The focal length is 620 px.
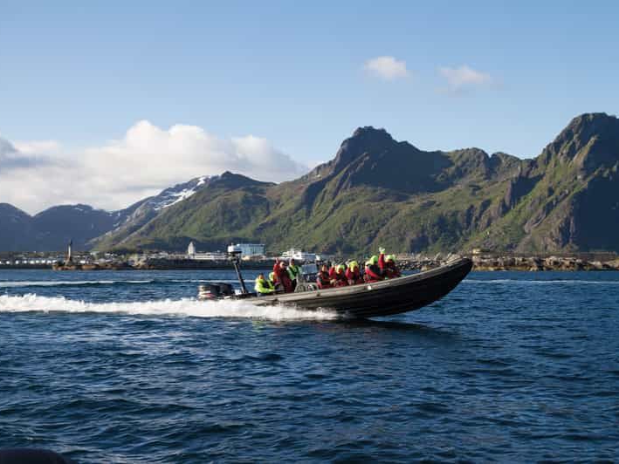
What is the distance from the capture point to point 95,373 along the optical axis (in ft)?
55.9

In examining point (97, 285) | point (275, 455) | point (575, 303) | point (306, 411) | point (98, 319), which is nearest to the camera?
point (275, 455)

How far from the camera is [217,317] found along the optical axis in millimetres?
31609

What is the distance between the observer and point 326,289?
28.3 m

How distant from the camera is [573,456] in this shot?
33.1 ft

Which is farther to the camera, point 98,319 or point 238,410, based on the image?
point 98,319

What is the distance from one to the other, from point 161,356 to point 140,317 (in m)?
13.6

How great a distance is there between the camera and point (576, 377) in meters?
16.3

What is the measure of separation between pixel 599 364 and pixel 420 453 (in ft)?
33.9

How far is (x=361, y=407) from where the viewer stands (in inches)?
526

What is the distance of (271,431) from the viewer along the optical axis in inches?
457

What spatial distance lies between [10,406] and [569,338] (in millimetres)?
19599

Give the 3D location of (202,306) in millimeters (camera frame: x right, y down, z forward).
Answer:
(-5547, 3897, 32548)

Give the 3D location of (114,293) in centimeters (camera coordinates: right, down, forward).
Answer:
(-1855, 588, 5971)

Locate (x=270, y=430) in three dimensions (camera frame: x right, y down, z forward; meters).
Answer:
(-0.73, 3.72, 11.66)

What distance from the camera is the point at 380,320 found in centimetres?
3019

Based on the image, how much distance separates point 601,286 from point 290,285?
56.8m

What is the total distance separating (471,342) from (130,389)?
13152mm

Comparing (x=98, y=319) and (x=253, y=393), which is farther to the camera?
(x=98, y=319)

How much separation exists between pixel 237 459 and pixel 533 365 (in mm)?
10919

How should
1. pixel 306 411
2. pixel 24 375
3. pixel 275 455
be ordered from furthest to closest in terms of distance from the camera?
pixel 24 375
pixel 306 411
pixel 275 455

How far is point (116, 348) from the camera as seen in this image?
70.8 feet

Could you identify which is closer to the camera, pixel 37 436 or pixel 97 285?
pixel 37 436
